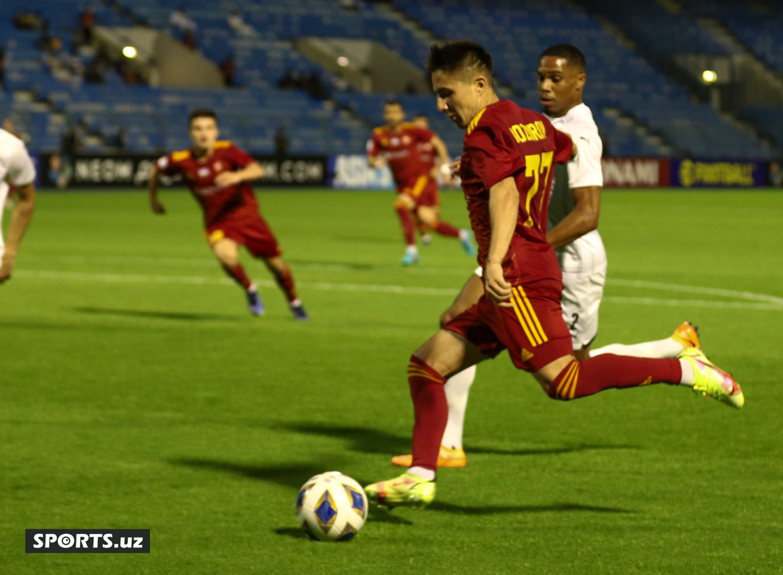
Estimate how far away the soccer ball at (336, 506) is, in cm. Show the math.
Opposite edges: (296, 506), (367, 506)
Actual span ≈ 28.1 cm
Span in the image = 367 - 296 = 71 px
Focal length ≈ 2470 px
Distance from the camera = focal length × actual span / span in the image = 2470 × 28.1 / 71 = 977.6 cm
